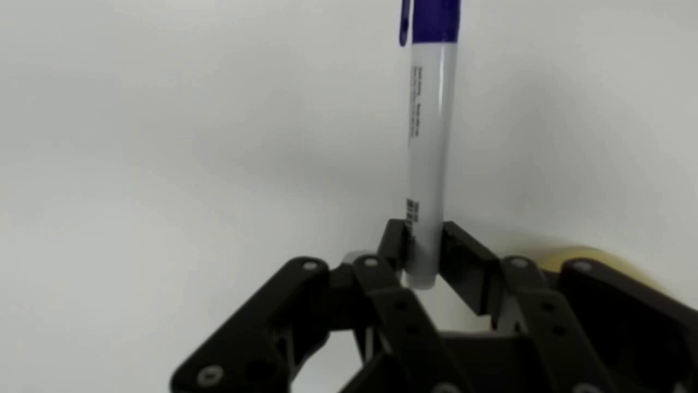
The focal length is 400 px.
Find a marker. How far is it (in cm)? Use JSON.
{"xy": [427, 77], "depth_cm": 13.8}
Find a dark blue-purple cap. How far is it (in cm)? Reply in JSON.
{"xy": [429, 33], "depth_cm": 13.3}
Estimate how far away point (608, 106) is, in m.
0.225
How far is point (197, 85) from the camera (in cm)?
27.4
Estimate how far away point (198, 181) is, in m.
0.292
